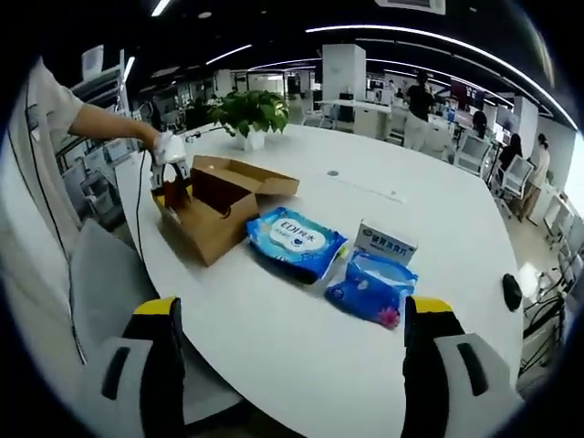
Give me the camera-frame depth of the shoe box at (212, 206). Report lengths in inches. 19.8
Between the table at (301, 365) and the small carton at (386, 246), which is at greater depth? small carton
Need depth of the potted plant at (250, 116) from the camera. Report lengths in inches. 28.7
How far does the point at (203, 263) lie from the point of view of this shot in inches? 13.9
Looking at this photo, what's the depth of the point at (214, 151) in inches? 36.1
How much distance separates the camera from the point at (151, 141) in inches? 13.3
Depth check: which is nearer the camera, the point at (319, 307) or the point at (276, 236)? point at (319, 307)
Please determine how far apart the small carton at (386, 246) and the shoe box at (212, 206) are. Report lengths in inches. 17.4
